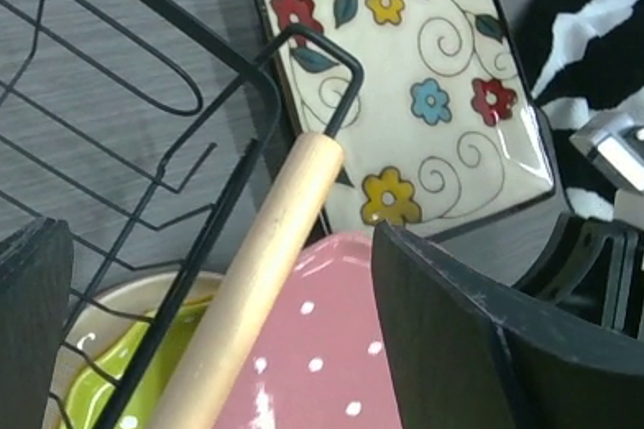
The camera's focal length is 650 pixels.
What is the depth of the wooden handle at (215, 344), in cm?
19.7
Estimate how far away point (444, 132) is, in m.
0.473
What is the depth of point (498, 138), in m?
0.490
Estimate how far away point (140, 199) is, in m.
0.416
